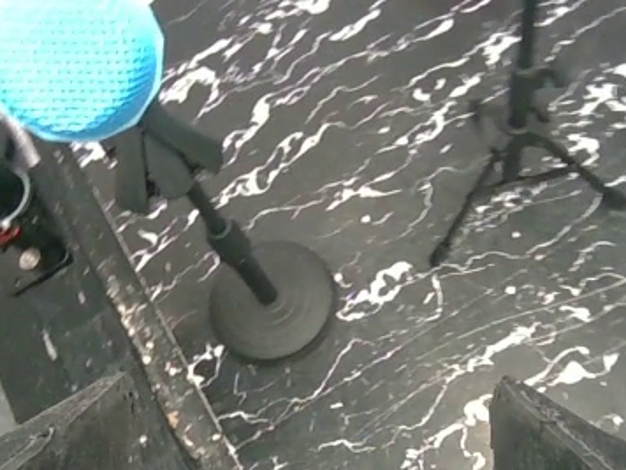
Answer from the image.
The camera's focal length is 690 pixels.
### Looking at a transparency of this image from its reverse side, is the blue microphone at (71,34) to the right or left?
Right

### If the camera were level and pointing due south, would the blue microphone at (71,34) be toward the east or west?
East

